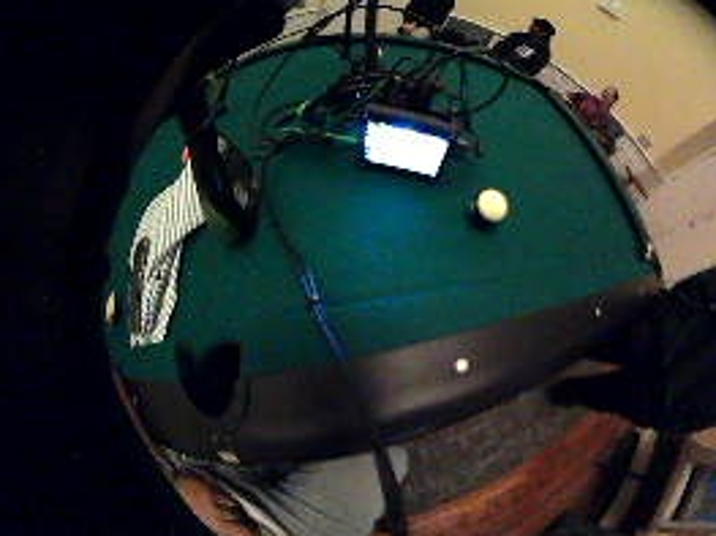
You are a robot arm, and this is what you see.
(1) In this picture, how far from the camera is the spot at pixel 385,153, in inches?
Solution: 11.3 in
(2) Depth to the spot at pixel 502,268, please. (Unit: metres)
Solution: 0.252 m
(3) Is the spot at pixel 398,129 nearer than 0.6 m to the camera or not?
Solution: Yep
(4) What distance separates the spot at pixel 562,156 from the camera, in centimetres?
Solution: 31.1 cm
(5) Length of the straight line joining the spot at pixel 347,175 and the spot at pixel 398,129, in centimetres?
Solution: 10.1 cm
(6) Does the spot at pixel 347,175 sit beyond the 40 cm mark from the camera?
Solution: Nope
